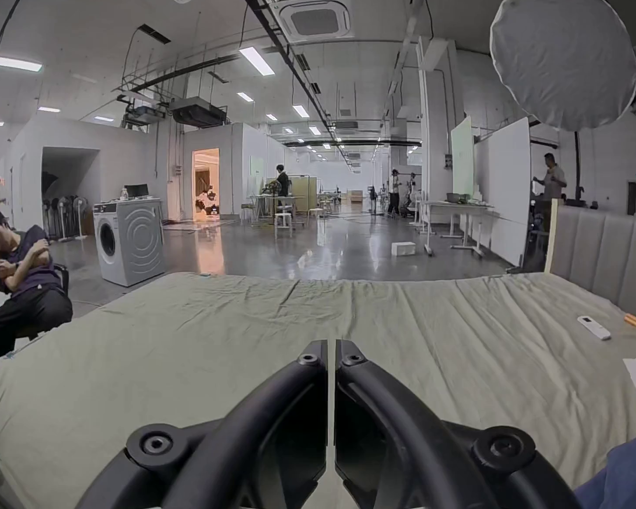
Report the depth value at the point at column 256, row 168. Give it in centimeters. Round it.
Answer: approximately 737 cm
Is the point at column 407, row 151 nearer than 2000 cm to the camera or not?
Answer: yep
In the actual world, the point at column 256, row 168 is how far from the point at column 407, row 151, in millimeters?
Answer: approximately 4709 mm
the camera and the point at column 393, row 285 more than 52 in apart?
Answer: nope
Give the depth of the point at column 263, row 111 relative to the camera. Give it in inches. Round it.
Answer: approximately 288 in
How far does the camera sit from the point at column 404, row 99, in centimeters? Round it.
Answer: approximately 602 cm
